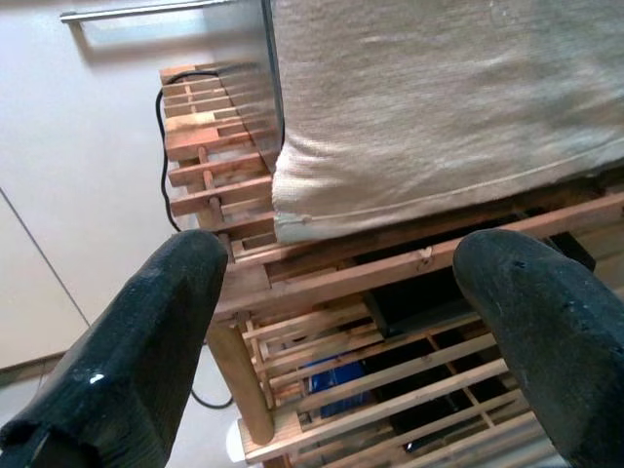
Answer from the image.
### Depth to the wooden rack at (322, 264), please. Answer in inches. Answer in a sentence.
Seen from the camera, the wooden rack at (322, 264) lies at a depth of 9.9 inches.

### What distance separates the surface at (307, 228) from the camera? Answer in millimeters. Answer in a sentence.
The surface at (307, 228) appears at a camera distance of 222 millimeters.

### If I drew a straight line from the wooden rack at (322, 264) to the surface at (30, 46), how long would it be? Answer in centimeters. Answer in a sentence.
The estimated distance from the surface at (30, 46) to the wooden rack at (322, 264) is 54.0 centimeters.

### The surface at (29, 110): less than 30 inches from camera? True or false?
true

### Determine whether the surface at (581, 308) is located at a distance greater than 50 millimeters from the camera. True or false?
true

